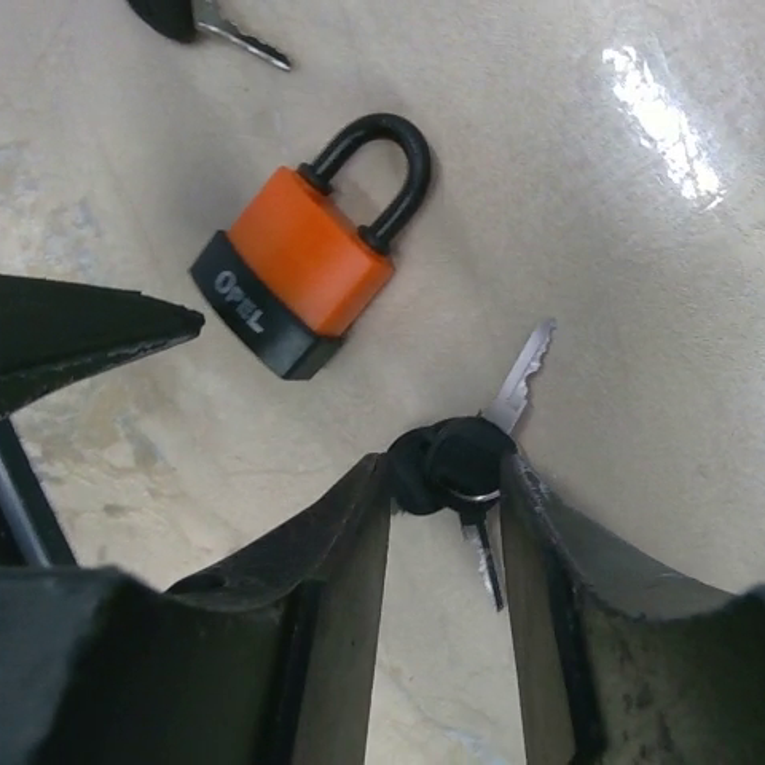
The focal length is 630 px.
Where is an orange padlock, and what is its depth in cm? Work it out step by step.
Location: (292, 274)
Edge pixels: (236, 334), (422, 137)
Span in pixels = √((422 - 236)² + (334 - 137)²) = 271 px
Real span ≈ 7.2 cm
Distance from the camera = focal length · real span / span in pixels = 630 · 7.2 / 271 = 16.7 cm
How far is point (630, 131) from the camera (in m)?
0.150
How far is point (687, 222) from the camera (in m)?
0.147
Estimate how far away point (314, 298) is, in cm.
16.3
